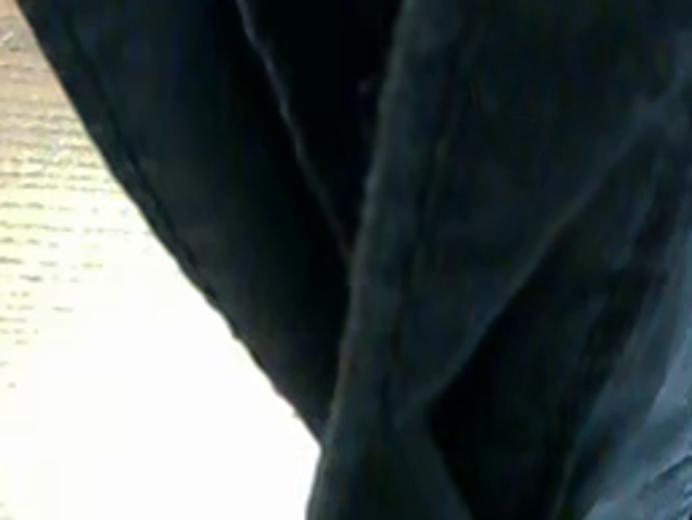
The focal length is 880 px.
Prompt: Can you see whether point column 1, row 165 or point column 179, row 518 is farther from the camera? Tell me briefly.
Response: Point column 179, row 518, I'd say.

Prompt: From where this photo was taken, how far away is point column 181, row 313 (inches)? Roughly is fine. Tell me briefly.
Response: 9 in.

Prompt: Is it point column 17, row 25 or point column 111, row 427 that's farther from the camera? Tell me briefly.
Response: Point column 111, row 427 is further.

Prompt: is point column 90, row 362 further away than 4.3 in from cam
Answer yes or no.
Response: Yes

